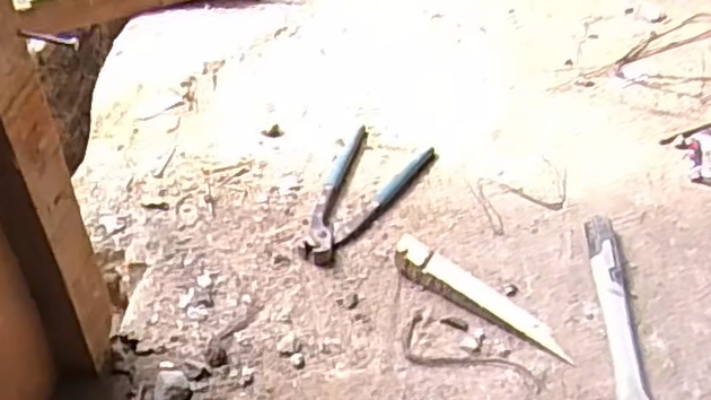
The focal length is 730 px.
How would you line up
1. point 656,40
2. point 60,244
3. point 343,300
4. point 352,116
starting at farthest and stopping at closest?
1. point 656,40
2. point 352,116
3. point 343,300
4. point 60,244

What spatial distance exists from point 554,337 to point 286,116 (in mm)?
453

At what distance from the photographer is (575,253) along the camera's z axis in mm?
810

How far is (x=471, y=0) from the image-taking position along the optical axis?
119.2 centimetres

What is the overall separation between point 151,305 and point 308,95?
1.283 ft

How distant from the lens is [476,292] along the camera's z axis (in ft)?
2.496

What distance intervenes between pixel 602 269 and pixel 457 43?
47.2 cm

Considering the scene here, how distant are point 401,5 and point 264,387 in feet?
2.331

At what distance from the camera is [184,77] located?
1.000 meters

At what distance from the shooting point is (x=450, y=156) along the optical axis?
91.8 centimetres

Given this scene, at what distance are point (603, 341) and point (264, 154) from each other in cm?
45.6

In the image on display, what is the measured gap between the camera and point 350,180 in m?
0.888

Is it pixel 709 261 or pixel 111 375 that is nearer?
pixel 111 375

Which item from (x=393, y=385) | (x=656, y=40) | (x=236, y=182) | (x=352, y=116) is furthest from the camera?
(x=656, y=40)

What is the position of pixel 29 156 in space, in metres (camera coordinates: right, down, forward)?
(-0.226, -0.030, 0.507)

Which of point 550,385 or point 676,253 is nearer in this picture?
point 550,385

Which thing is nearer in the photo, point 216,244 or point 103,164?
point 216,244

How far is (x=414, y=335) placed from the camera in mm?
735

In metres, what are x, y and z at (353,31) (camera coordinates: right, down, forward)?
(-0.003, -0.259, 1.123)

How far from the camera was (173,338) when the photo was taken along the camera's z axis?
0.726 meters

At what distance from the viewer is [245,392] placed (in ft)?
2.248

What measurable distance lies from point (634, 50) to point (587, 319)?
1.705 feet

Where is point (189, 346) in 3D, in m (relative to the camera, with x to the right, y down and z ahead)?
(-0.164, 0.144, 0.720)
